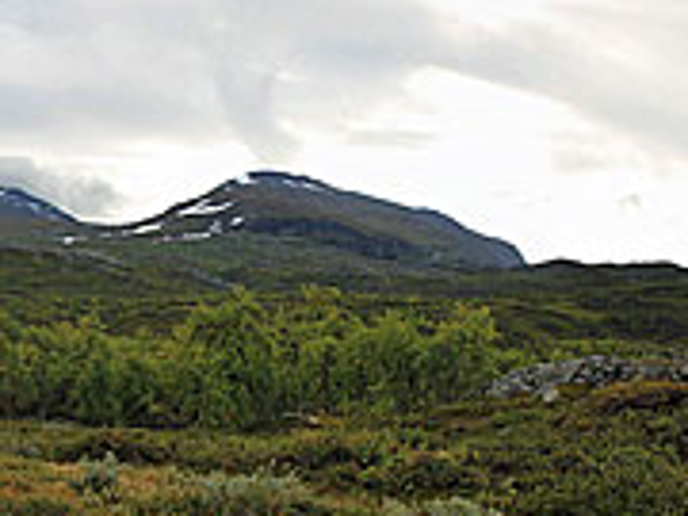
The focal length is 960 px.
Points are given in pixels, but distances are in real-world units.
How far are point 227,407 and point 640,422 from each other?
40.1 m

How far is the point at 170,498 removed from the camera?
19.9 metres

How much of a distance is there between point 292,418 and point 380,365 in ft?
41.4

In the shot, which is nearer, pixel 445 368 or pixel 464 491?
pixel 464 491

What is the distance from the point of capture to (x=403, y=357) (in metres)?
72.5

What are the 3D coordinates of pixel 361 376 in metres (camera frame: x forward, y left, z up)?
(73.31, -1.09, -9.02)

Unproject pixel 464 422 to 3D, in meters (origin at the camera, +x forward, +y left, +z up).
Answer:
(42.50, -5.12, -7.18)

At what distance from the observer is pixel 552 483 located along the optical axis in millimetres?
23135

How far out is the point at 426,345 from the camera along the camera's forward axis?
240ft

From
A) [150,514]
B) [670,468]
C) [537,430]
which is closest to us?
[150,514]

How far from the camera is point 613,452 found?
26528 millimetres

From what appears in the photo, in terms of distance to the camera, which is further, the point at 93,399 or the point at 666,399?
the point at 93,399

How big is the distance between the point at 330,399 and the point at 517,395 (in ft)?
74.7

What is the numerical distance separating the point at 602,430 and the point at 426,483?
11.1 m

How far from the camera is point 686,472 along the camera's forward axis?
842 inches

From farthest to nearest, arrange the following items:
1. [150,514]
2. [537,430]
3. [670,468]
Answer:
[537,430] > [670,468] > [150,514]

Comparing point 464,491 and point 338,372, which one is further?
point 338,372

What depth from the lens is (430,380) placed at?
72609mm

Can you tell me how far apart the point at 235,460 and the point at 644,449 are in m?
11.9

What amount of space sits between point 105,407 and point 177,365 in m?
10.4

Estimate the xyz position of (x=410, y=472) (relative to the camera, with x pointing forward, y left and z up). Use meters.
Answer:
(25.31, -1.66, -5.58)

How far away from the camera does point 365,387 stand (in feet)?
243

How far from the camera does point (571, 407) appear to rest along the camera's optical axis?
42492 mm
